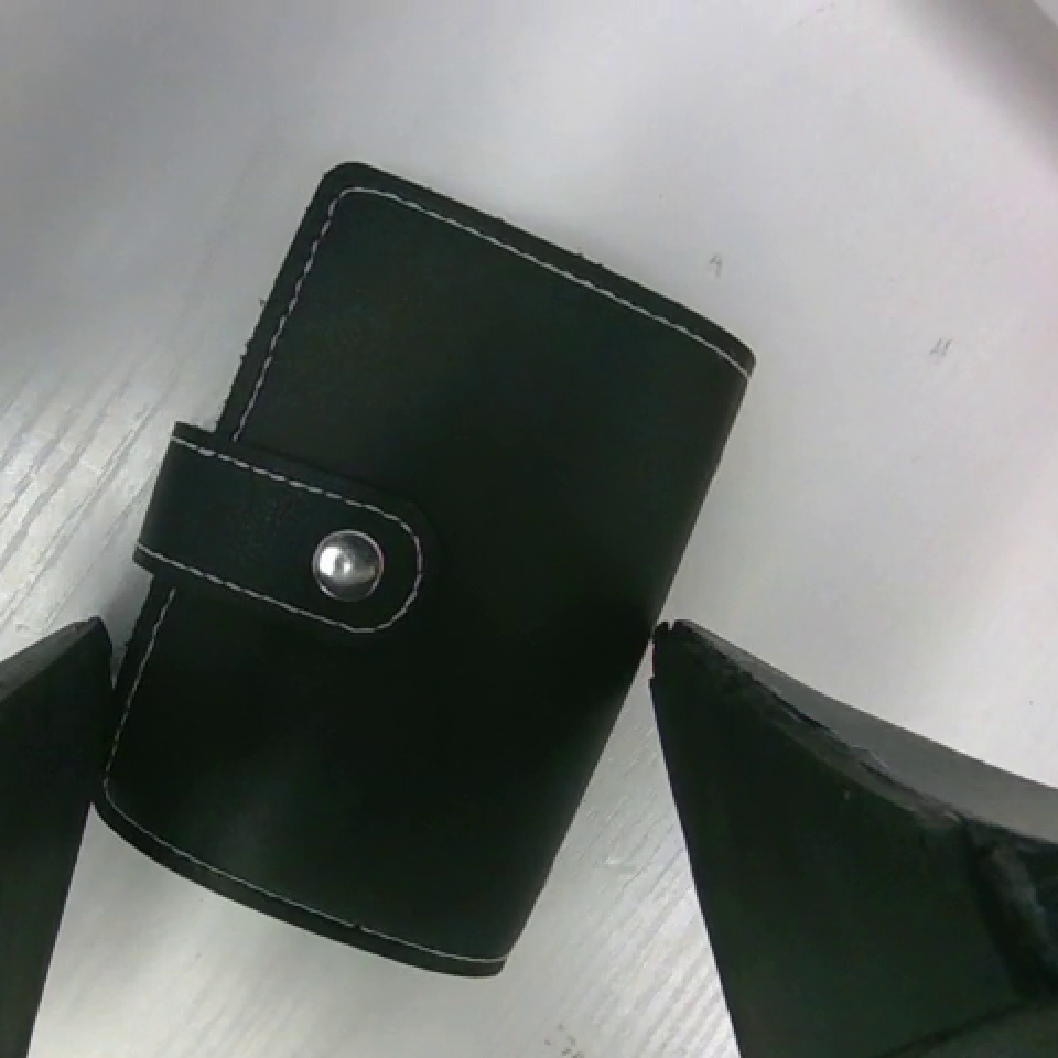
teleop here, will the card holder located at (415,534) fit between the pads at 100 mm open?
Yes
